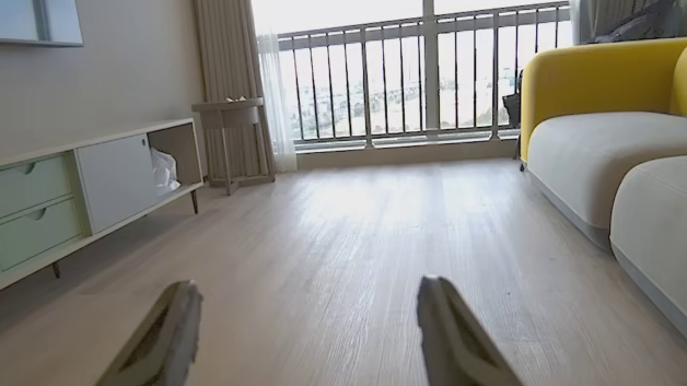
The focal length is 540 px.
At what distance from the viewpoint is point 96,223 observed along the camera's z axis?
1.762 m

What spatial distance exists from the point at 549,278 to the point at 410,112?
2187 mm

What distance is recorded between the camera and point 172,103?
306.0 cm

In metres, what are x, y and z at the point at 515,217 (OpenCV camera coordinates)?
(0.656, 0.095, 2.130)

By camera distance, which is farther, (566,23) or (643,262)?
(566,23)

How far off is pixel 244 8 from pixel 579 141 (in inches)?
85.54

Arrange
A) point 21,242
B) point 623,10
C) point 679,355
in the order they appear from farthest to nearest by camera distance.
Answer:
point 623,10
point 21,242
point 679,355

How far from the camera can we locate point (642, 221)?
1.311 meters

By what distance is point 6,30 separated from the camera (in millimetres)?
1840

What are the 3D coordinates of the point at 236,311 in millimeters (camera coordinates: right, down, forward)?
(-300, 333, 1493)

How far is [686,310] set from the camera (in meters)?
1.085

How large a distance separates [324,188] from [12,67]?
5.047 feet

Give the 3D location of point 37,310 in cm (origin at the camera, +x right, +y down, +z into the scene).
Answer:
(-93.7, 36.0, 158.2)

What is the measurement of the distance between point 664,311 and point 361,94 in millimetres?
2607

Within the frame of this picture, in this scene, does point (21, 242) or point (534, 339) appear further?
point (21, 242)

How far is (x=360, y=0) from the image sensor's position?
3504 millimetres

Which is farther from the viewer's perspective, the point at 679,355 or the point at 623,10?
the point at 623,10

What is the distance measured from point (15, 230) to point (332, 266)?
0.945 meters

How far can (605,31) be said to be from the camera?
127.53 inches

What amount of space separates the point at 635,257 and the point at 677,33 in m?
2.076

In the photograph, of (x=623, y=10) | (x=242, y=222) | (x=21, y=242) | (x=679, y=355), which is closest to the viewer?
(x=679, y=355)

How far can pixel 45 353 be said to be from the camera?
1315mm

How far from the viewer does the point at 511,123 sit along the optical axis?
3246 mm
